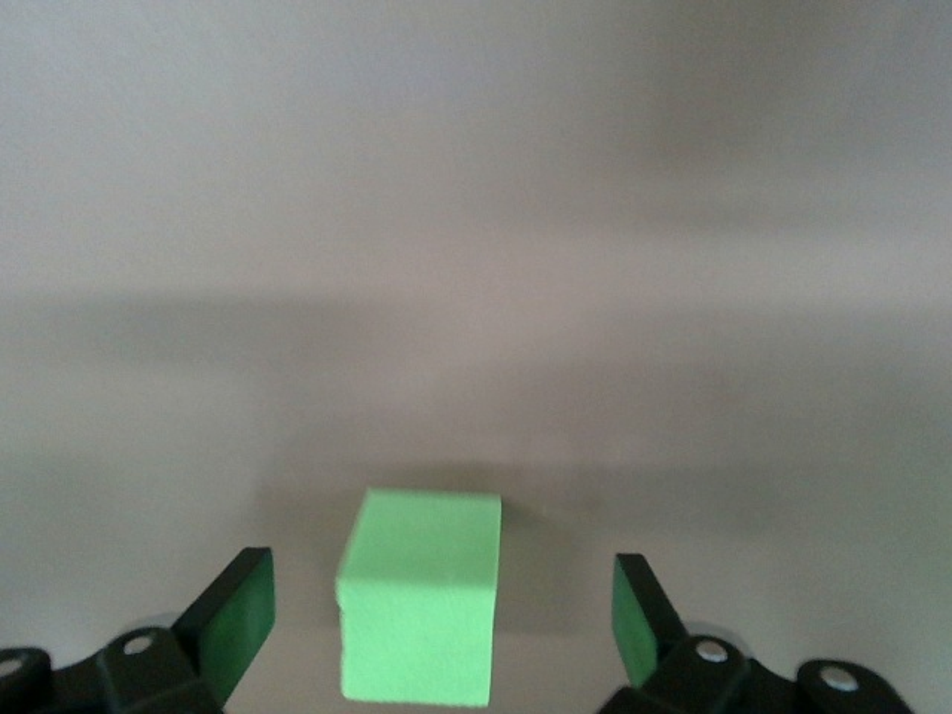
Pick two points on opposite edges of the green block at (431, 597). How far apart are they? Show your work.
Real span ≈ 5.6 cm
Edges: (337, 592), (496, 602)
Span in pixels = √((496 − 337)² + (602 − 592)²) = 159 px
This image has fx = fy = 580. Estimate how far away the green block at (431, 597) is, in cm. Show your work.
Depth = focal length × real span ÷ span in pixels = 580 × 5.6 ÷ 159 = 20.4 cm
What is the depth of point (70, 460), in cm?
26.3
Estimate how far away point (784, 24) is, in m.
0.205
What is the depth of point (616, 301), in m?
0.233
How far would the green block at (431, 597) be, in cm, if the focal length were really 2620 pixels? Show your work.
Depth = focal length × real span ÷ span in pixels = 2620 × 5.6 ÷ 159 = 92.3 cm
